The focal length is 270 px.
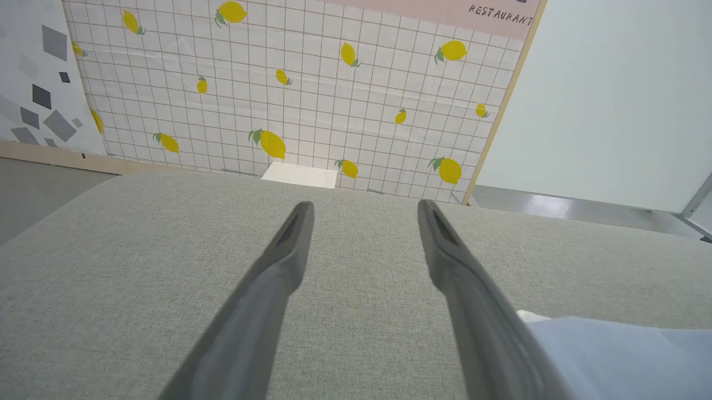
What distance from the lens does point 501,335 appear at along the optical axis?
0.215 feet

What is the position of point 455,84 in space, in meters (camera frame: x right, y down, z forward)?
(0.295, -0.303, 0.778)

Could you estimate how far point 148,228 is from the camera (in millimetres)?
285

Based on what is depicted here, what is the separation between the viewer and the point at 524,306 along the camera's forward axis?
0.828ft

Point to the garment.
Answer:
(617,356)

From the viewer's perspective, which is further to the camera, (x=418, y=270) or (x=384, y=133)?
(x=384, y=133)

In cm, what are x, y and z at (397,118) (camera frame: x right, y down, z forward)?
(13.6, -21.8, 83.2)

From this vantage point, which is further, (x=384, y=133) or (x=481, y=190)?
(x=481, y=190)

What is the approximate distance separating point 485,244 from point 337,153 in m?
0.633

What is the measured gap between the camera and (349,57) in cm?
74.9

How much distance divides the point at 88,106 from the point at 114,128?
0.307 feet

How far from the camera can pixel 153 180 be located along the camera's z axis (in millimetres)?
380

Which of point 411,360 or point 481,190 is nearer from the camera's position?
point 411,360

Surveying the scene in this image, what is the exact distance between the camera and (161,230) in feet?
0.930

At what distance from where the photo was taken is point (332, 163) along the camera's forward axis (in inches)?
36.02

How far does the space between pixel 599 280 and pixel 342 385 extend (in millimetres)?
313

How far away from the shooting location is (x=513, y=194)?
3.844ft

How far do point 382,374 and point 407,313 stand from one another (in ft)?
0.186
